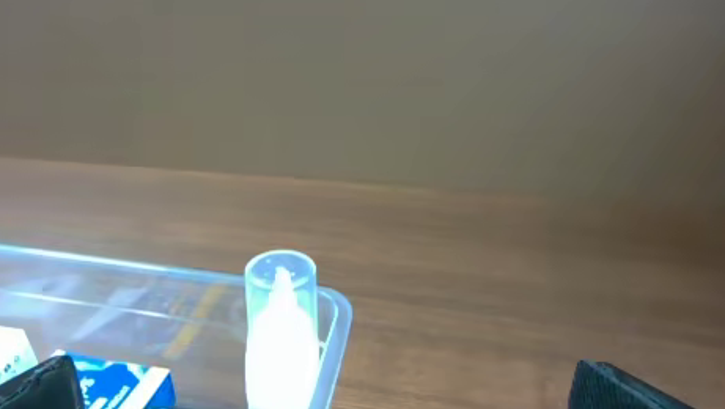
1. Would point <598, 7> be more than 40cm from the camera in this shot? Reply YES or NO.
YES
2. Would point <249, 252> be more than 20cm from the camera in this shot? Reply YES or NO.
YES
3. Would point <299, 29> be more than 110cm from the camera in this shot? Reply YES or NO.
NO
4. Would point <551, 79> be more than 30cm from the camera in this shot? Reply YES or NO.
YES
